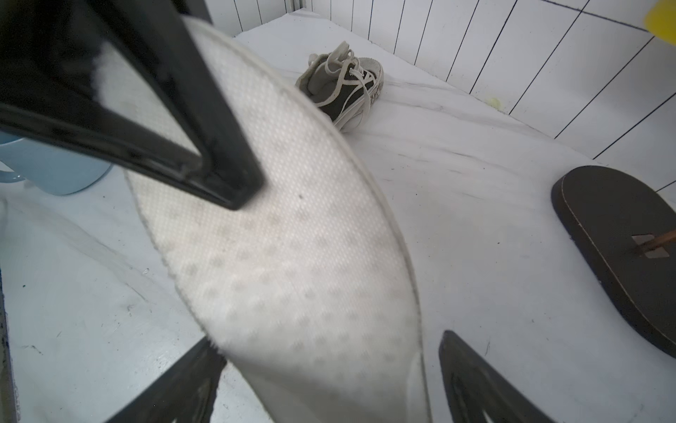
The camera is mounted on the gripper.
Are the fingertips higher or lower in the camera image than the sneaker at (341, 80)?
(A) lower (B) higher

(A) lower

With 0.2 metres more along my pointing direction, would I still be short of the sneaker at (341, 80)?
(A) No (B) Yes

(B) Yes

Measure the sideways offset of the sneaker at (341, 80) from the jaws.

right 0.015 metres

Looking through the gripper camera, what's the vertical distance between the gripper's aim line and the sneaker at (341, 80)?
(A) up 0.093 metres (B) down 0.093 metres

(A) up 0.093 metres

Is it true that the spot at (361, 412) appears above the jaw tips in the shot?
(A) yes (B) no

(B) no

